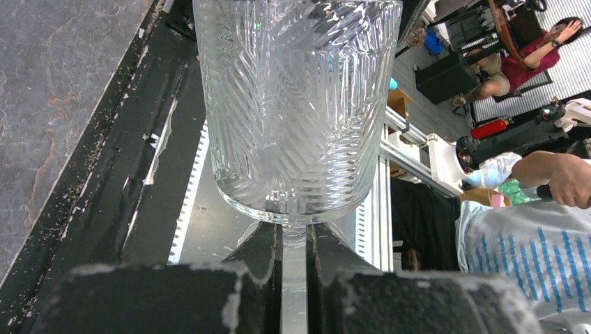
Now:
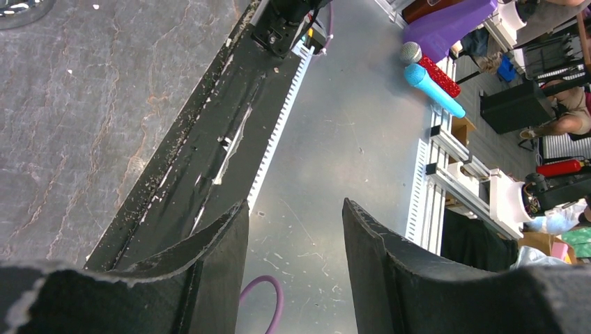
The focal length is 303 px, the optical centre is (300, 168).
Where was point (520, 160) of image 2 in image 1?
[456, 126]
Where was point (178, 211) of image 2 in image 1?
[107, 219]
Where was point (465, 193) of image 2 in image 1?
[407, 160]
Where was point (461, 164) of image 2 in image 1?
[399, 133]
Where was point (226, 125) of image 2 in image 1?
[151, 121]
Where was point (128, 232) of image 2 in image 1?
[49, 251]
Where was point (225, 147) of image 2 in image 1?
[152, 144]
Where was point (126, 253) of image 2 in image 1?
[48, 275]
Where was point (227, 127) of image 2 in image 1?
[152, 123]
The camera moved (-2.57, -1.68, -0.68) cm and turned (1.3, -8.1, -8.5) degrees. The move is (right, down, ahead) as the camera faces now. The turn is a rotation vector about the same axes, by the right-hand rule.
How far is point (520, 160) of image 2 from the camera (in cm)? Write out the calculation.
Match in image 1: (456, 126)
Lens distortion: small
Without the rotation = (456, 126) rotated by (-1.3, 8.1, 8.5) degrees = (519, 158)
Shift in y = 158 - 160 = -2 px, too small to triangulate
Estimated depth: about 316.3 cm
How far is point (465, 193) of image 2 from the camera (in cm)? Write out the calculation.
Match in image 1: (407, 160)
Lens distortion: small
Without the rotation = (407, 160) rotated by (-1.3, 8.1, 8.5) degrees = (457, 187)
Shift in x = 457 - 465 = -8 px, too small to triangulate
Estimated depth: about 75.4 cm
